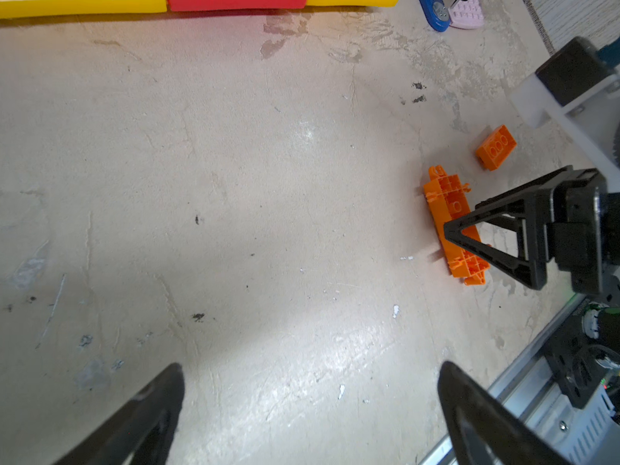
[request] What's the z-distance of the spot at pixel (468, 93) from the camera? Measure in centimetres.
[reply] 34.8
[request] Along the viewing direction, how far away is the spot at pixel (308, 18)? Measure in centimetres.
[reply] 27.2
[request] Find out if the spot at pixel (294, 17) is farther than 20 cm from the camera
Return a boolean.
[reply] true
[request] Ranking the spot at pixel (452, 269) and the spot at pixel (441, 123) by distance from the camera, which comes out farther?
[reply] spot at pixel (441, 123)
